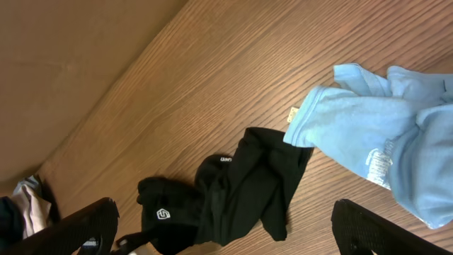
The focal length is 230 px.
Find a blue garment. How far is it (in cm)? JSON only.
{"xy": [376, 122], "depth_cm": 29.6}
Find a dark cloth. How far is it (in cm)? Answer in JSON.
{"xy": [15, 218], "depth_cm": 65.2}
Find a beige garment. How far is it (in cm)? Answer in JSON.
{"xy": [33, 206], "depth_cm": 68.0}
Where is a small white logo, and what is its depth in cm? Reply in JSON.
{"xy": [163, 212], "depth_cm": 44.5}
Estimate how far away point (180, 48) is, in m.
0.488
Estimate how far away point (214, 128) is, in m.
0.456
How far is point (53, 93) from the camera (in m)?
0.496
